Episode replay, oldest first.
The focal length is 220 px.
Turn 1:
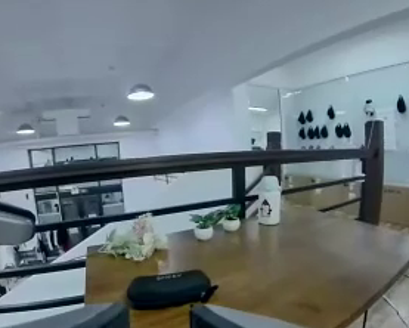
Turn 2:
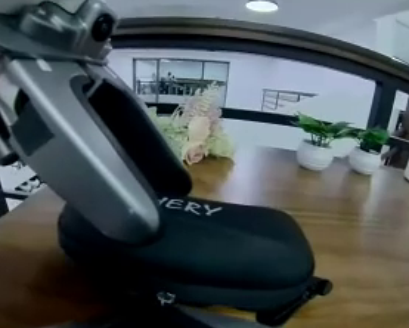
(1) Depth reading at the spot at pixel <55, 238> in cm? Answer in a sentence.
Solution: The camera sees the spot at pixel <55, 238> at a depth of 13.8 centimeters.
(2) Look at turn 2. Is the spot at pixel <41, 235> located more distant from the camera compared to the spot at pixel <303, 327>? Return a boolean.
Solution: True
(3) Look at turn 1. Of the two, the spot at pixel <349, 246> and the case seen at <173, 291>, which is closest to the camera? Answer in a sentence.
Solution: Of the spot at pixel <349, 246> and the case seen at <173, 291>, the lower depth value goes to the case seen at <173, 291>.
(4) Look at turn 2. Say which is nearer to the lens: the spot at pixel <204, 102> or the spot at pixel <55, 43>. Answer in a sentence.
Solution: Measured from the camera, the closer of the spot at pixel <204, 102> and the spot at pixel <55, 43> is the spot at pixel <55, 43>.
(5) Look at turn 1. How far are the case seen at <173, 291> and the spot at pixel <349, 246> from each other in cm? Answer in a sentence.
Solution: The straight-line distance between the case seen at <173, 291> and the spot at pixel <349, 246> is 55.0 centimeters.
